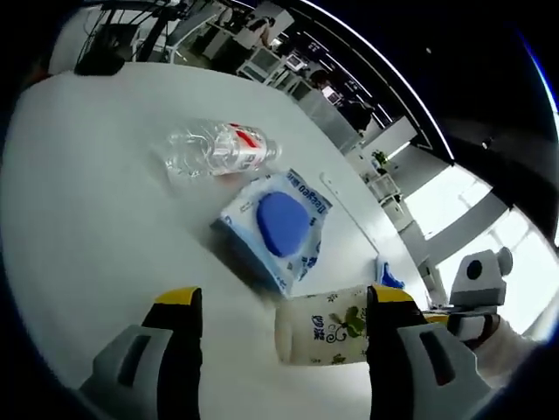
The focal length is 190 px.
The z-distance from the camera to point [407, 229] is 1249 millimeters.
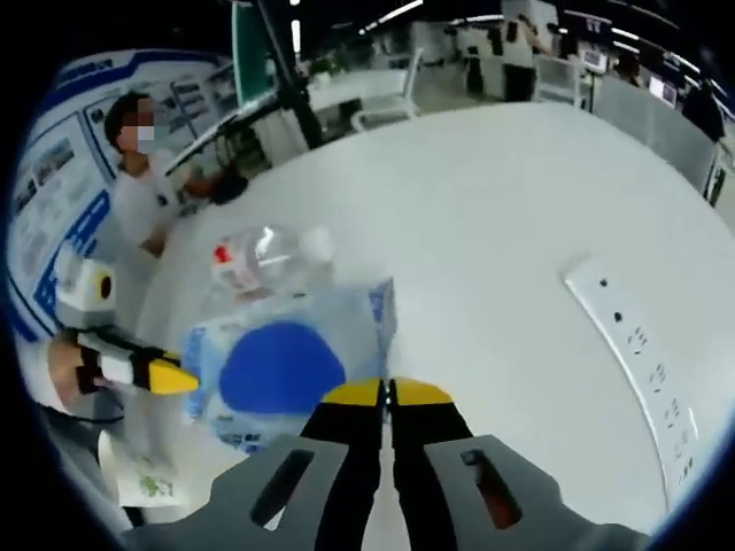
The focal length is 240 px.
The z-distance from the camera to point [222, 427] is 133 millimeters.
